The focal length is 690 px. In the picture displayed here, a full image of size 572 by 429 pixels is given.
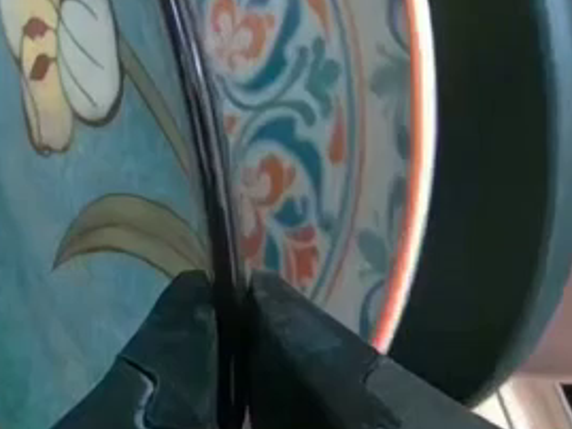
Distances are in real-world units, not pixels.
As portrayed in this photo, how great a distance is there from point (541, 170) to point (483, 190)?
11 millimetres

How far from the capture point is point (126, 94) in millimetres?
140

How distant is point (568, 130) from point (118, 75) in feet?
0.296

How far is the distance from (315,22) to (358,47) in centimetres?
1.9

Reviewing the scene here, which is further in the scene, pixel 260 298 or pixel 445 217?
pixel 445 217

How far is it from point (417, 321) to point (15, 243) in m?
0.110

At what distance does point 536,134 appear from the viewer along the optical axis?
0.143m

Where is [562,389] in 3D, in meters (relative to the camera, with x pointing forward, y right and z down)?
(0.327, 0.120, 0.077)

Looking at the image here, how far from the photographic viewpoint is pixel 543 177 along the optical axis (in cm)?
14.4

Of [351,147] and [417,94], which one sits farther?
[351,147]

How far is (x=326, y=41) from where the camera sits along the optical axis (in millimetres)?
164

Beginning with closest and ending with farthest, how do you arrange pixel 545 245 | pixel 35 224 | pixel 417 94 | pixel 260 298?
pixel 260 298, pixel 417 94, pixel 545 245, pixel 35 224

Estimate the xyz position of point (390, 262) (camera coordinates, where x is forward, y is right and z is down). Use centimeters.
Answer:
(13.5, 1.9, 0.9)

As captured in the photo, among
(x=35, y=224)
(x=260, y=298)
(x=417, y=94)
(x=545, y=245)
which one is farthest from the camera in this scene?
(x=35, y=224)

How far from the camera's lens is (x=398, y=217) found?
0.437ft

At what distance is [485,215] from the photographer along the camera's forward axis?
15.0 centimetres

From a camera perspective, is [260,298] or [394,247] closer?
[260,298]

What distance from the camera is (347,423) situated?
6.5cm

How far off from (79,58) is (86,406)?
0.351 ft

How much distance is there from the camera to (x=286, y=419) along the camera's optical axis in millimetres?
79

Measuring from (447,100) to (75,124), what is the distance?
0.084 metres

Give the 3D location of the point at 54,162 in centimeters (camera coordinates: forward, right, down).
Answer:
(17.0, -5.9, -1.3)

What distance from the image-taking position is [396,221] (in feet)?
0.435
